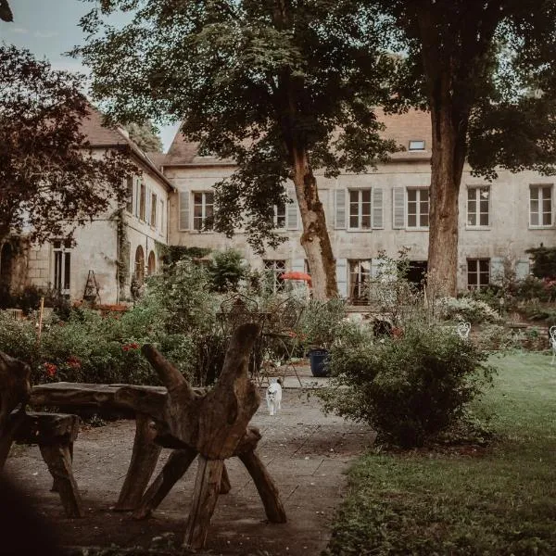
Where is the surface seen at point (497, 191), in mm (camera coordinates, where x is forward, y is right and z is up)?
(26312, 7923, 3132)

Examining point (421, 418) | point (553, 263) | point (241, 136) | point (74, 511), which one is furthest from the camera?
point (553, 263)

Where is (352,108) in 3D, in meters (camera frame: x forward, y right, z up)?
(18.59, 1.91, 4.32)

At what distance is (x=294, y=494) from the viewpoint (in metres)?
4.48

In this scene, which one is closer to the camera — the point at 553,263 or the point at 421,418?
the point at 421,418

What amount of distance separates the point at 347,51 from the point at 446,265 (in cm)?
554

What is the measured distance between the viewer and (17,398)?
12.2ft

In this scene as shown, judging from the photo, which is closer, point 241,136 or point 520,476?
point 520,476

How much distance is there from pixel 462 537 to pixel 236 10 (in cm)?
1499

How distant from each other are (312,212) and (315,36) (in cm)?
390

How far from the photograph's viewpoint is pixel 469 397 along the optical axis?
5855 mm

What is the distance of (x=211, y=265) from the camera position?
24.8 meters

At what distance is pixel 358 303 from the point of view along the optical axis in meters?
25.2

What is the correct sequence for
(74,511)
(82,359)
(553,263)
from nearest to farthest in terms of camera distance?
1. (74,511)
2. (82,359)
3. (553,263)

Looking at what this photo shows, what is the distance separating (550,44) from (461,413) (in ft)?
39.5

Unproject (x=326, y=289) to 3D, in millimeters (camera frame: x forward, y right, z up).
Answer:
(17031, 1138, -271)

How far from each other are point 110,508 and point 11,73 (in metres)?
13.1

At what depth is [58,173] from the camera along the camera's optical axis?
1517cm

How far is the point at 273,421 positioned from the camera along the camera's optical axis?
24.5 feet

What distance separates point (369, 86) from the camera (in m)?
17.9

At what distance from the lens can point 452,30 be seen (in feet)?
50.8

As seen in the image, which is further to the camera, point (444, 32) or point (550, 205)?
point (550, 205)

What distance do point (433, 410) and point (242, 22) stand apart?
11325 mm
